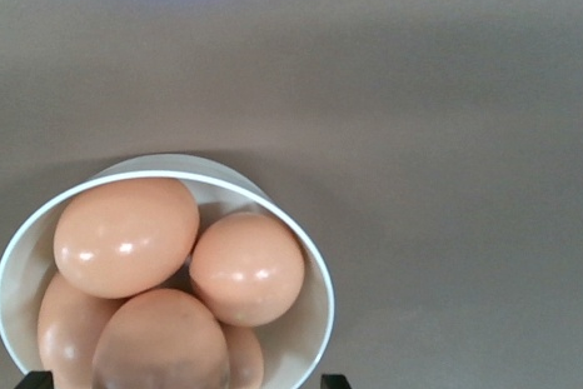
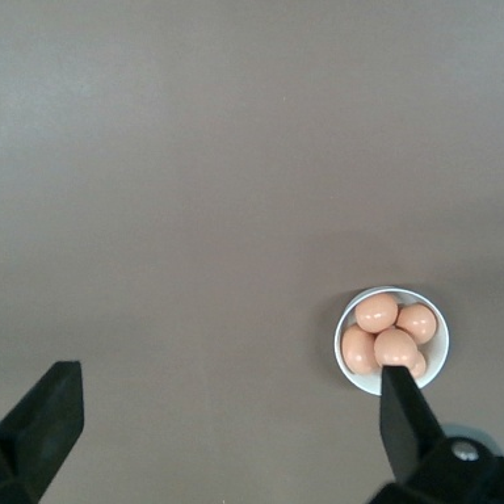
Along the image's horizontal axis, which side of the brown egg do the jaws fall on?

Left

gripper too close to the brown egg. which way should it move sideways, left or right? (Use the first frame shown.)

Right

